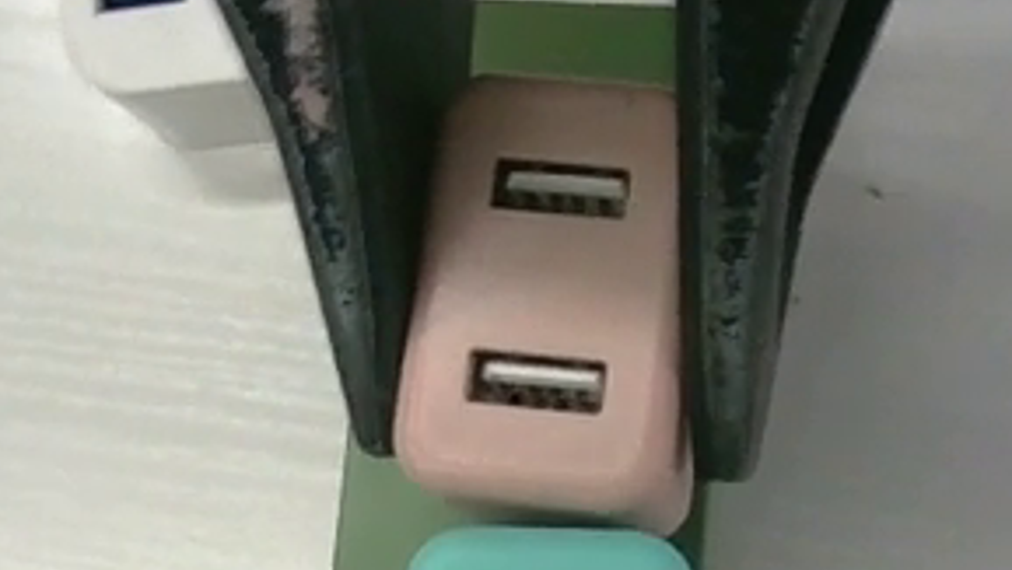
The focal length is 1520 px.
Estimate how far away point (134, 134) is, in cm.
24.3
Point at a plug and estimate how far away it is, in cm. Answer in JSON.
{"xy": [541, 351], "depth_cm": 13.6}
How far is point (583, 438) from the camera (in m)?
0.135
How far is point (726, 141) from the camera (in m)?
0.116
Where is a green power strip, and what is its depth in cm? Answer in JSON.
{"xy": [572, 40], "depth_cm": 20.5}
